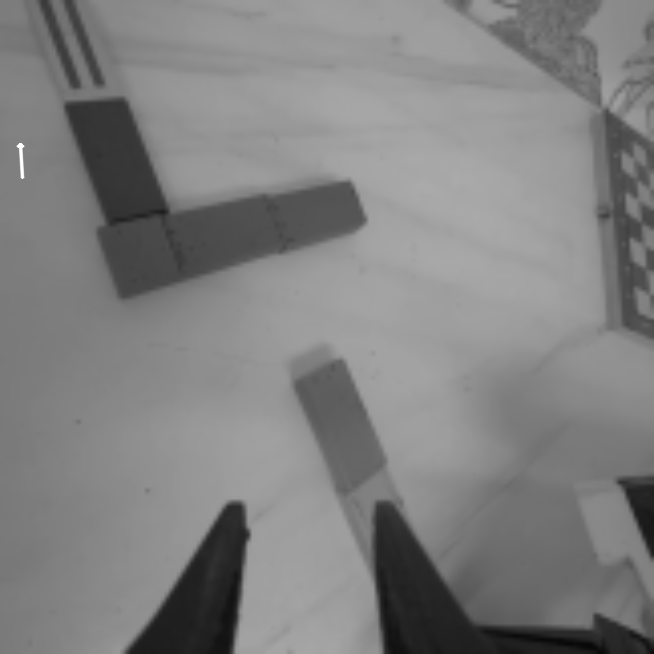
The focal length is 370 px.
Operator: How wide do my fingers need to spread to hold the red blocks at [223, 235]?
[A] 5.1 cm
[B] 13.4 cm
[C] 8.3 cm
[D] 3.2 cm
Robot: D
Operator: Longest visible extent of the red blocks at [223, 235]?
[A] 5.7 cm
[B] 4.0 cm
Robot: A
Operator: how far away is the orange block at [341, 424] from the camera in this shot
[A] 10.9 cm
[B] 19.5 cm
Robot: B
